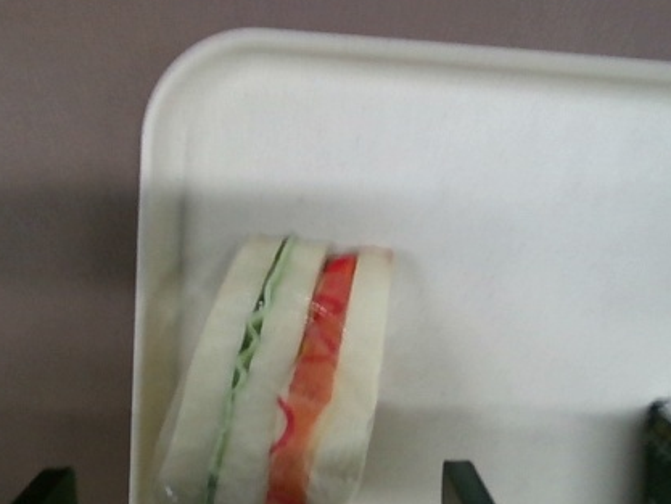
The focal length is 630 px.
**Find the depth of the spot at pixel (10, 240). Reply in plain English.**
From the viewpoint of this photo, the spot at pixel (10, 240) is 20.8 centimeters away.

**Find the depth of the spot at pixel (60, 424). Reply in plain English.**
From the viewpoint of this photo, the spot at pixel (60, 424) is 21.4 centimeters away.

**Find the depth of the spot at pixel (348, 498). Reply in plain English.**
From the viewpoint of this photo, the spot at pixel (348, 498) is 14.5 centimeters away.

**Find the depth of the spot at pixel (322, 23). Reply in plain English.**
From the viewpoint of this photo, the spot at pixel (322, 23) is 19.6 centimeters away.

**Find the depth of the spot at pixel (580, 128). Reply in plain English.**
From the viewpoint of this photo, the spot at pixel (580, 128) is 19.5 centimeters away.

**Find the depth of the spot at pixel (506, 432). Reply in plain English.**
From the viewpoint of this photo, the spot at pixel (506, 432) is 20.5 centimeters away.

